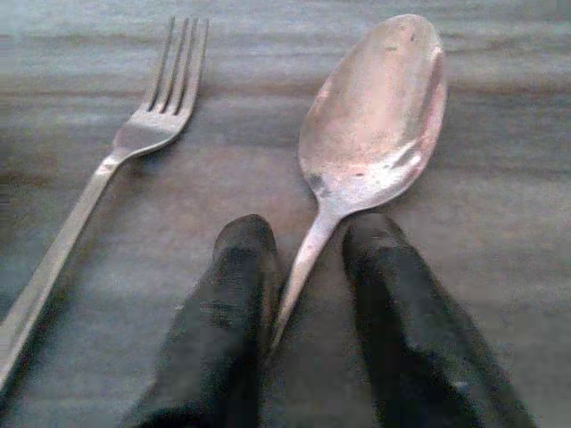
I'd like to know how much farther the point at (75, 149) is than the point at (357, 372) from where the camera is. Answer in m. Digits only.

0.04

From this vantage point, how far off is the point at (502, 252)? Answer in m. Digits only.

0.09

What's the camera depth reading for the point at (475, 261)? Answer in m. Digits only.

0.09

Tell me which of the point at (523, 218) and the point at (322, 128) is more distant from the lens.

point at (322, 128)

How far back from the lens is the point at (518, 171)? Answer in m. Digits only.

0.10

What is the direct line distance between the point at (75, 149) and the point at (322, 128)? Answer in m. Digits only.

0.09

